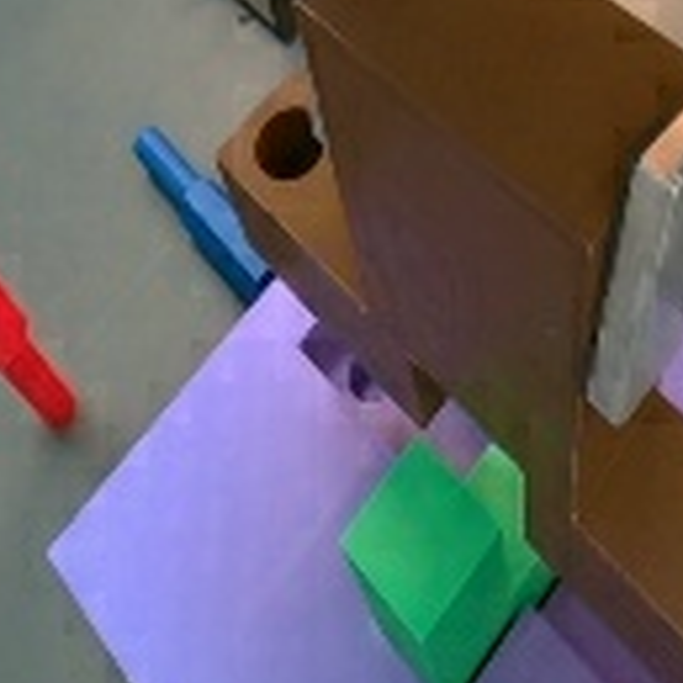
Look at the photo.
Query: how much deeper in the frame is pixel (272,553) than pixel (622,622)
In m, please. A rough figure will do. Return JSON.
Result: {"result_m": 0.08}
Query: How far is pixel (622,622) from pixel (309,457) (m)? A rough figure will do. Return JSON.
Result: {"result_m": 0.12}
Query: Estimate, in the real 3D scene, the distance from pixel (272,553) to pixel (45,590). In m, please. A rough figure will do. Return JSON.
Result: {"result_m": 0.13}
